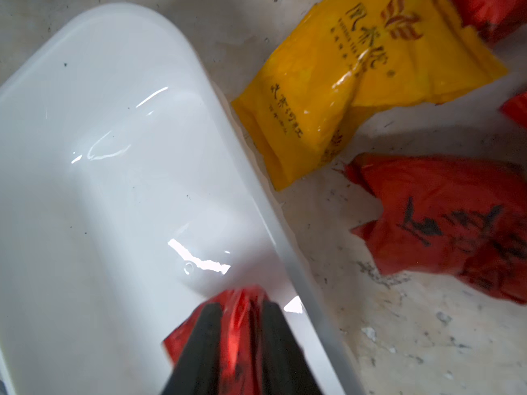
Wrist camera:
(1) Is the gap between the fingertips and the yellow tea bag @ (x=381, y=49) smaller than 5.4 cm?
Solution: no
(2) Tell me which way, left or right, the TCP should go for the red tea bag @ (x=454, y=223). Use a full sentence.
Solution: To grasp the red tea bag @ (x=454, y=223), the jaws have to slide right.
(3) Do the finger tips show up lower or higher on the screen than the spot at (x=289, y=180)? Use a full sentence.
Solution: In the image, the finger tips appear lower than the spot at (x=289, y=180).
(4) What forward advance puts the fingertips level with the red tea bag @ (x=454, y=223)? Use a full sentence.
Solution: For the fingertips to be even with the red tea bag @ (x=454, y=223), the arm must advance 1.5 cm.
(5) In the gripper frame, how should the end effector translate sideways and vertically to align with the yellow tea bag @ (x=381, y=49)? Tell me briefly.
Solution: Shift 5.8 cm right and 7.8 cm up.
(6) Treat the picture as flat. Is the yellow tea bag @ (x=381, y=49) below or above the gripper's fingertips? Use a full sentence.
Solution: The yellow tea bag @ (x=381, y=49) appears above the gripper's fingertips in the picture.
